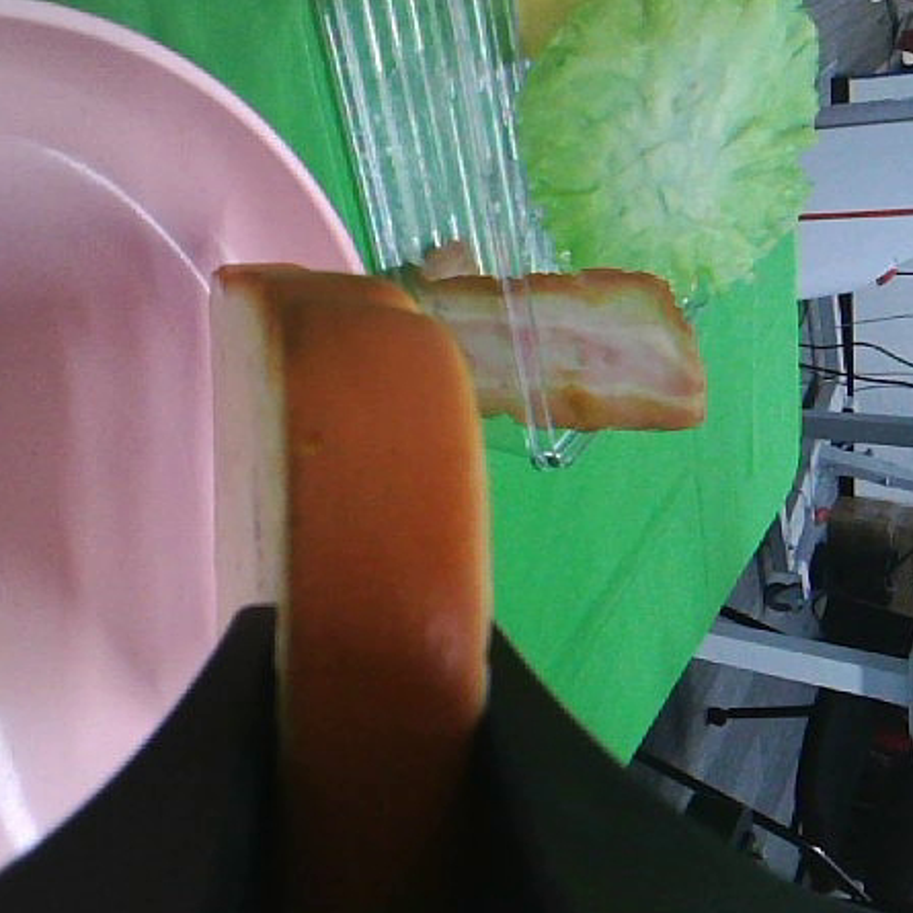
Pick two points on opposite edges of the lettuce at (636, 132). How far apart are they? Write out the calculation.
Real size: about 10.8 cm
Edges: (520, 132), (813, 132)
Size in the image = 813 - 520 = 293 px
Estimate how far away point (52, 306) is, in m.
0.20
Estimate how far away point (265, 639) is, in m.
0.10
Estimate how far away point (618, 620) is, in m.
0.46
